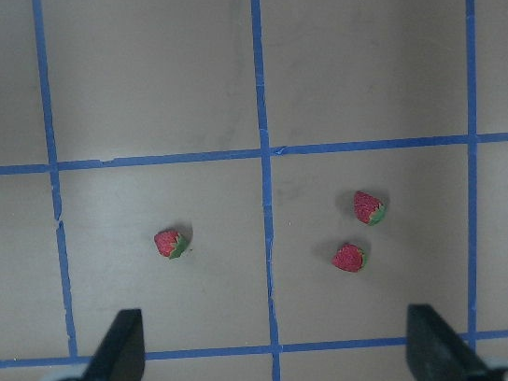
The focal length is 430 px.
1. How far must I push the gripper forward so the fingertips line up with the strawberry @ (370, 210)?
31.2 centimetres
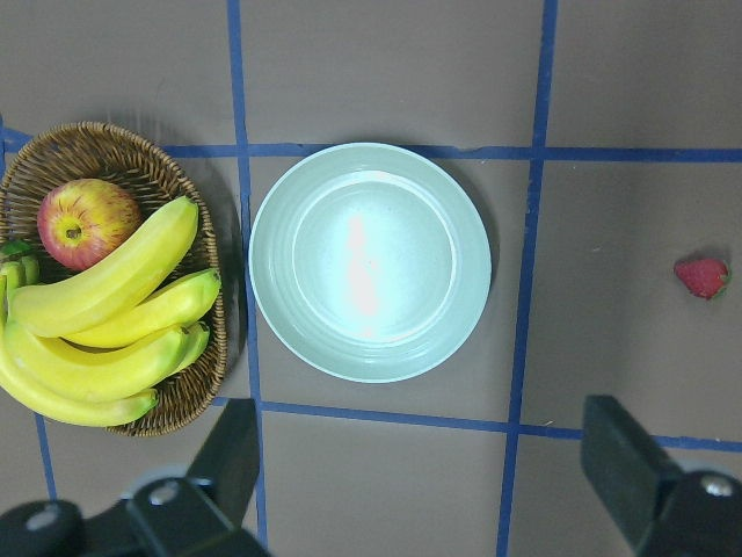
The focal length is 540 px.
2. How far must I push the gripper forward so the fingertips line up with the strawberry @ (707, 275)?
24.3 centimetres
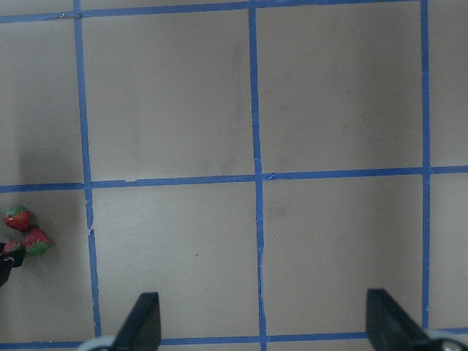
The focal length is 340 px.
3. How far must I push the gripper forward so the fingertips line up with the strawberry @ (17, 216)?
29.7 centimetres
